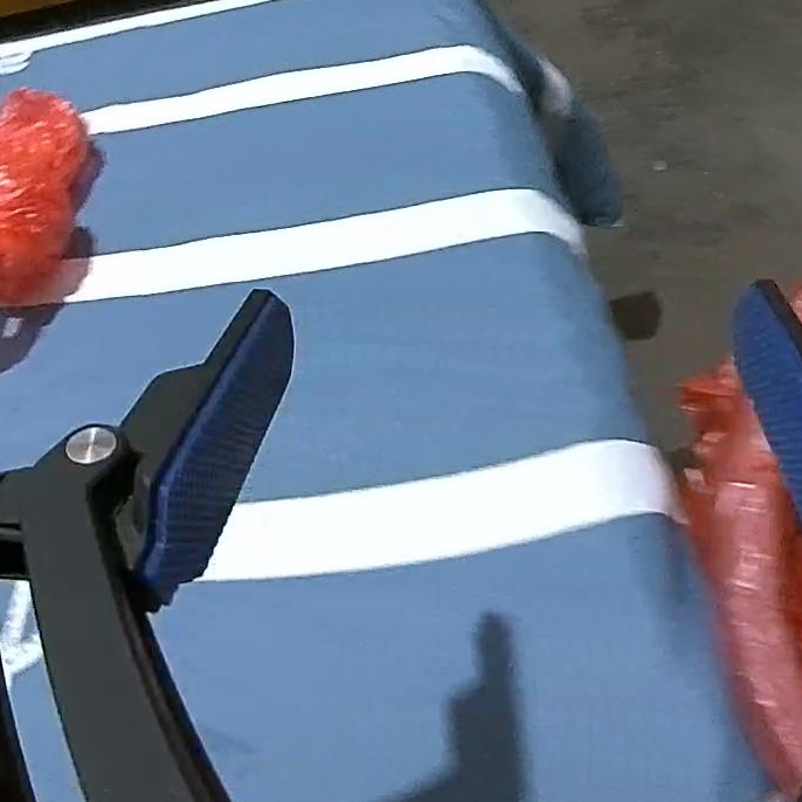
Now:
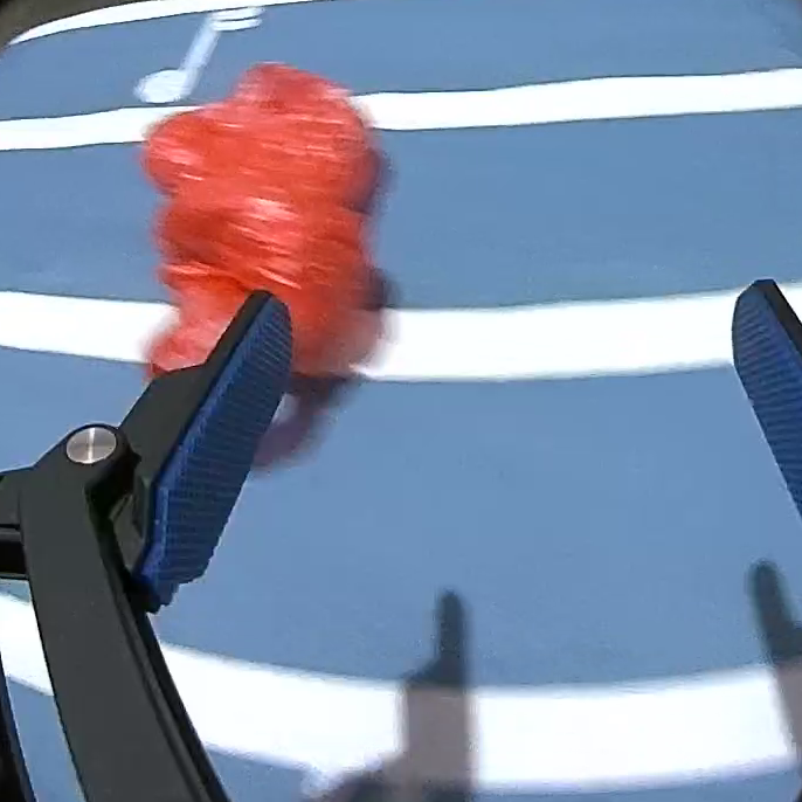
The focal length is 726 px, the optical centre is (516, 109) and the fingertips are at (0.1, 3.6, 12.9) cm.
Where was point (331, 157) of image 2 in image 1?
[55, 149]
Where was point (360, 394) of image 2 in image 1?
[64, 315]
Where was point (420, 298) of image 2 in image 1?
[111, 246]
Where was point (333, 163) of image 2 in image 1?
[56, 153]
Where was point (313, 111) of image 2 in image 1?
[49, 120]
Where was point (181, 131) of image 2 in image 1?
out of view
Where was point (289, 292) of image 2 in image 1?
[9, 238]
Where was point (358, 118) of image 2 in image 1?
[78, 121]
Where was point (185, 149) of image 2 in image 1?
out of view
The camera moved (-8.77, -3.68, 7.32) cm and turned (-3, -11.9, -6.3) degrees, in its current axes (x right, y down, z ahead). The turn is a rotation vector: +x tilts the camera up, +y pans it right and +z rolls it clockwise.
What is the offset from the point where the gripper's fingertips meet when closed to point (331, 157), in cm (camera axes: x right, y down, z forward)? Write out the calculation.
In image 1: (55, 149)
Lens distortion: too large to triangulate
Depth ≈ 27.2 cm
Right of the camera ≈ -7.1 cm
Down from the camera ≈ 1.8 cm
From the fingertips = (right, down, depth) − fingertips = (-7.1, 1.8, 27.2) − (0.1, 3.6, 12.9) = (-7.2, -1.8, 14.3) cm
Between the fingers? no
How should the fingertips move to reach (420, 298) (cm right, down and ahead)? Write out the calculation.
In image 1: (111, 246)
Lens distortion: too large to triangulate
Depth ≈ 24.1 cm
Right of the camera ≈ -3.3 cm
Down from the camera ≈ 6.5 cm
From the fingertips = (right, down, depth) − fingertips = (-3.3, 6.5, 24.1) − (0.1, 3.6, 12.9) = (-3.4, 2.9, 11.2) cm
Between the fingers? no
